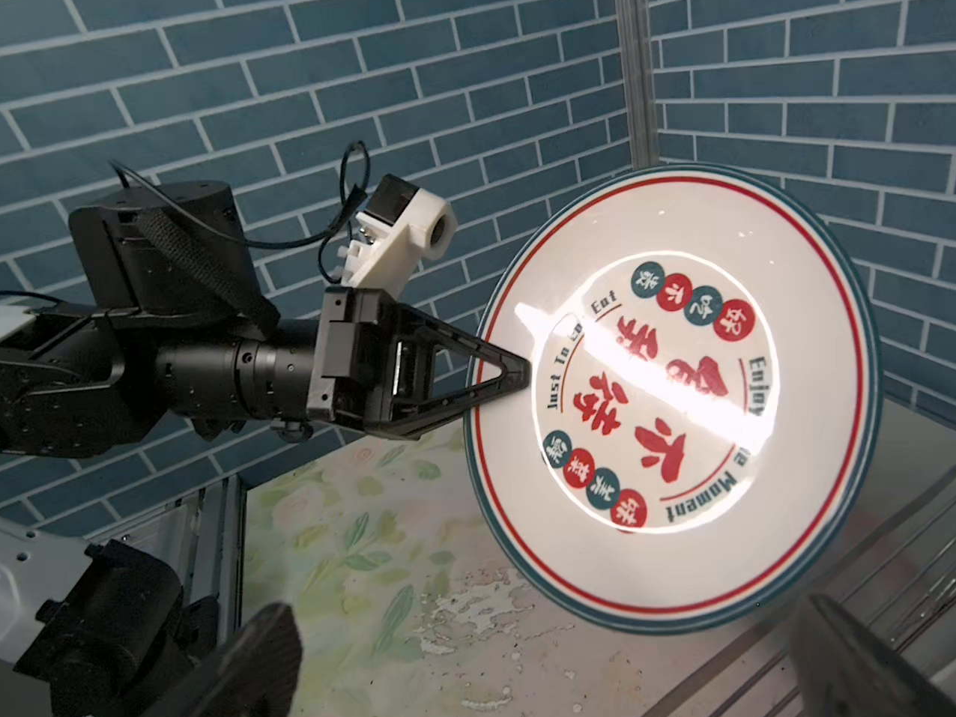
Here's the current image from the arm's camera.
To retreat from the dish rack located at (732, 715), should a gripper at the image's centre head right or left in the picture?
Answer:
left
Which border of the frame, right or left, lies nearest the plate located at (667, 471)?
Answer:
right
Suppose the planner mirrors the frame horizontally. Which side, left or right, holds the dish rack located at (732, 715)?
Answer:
left
